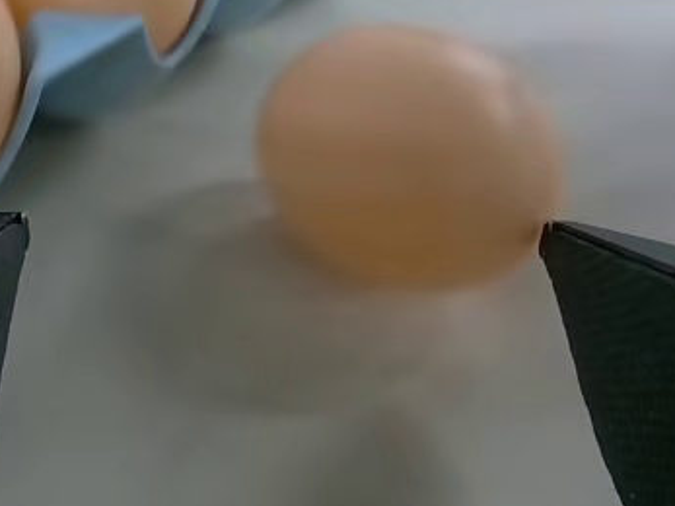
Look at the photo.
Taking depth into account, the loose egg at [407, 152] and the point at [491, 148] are 1.1 cm apart.
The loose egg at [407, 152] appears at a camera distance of 10.8 cm.
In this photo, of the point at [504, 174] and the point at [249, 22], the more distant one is the point at [249, 22].
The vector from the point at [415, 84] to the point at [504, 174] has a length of 1.8 cm.
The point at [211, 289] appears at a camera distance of 12.7 cm.
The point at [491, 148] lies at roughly 10.9 cm from the camera.
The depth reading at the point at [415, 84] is 10.9 cm.
